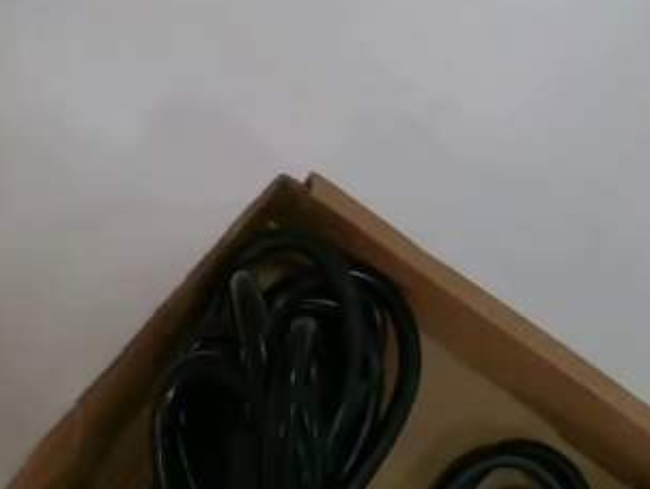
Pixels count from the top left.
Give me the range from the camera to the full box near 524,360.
254 mm

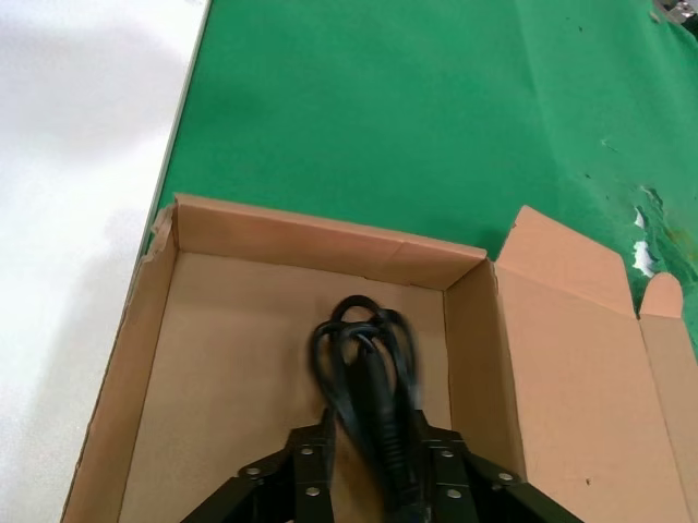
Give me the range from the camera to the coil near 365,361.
205 mm

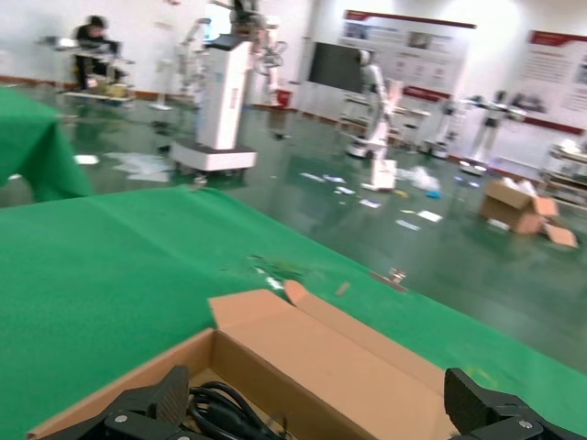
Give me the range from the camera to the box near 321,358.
410 mm

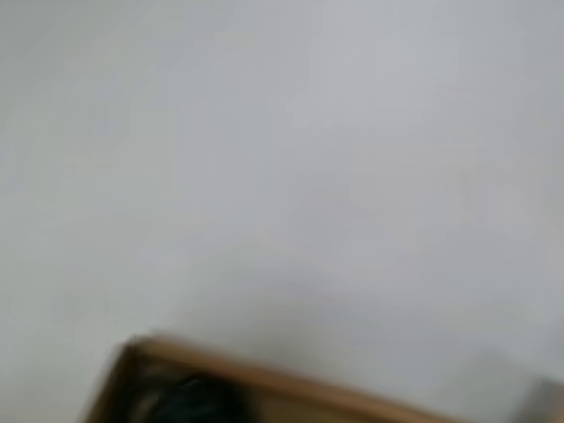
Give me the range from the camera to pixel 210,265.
308 mm

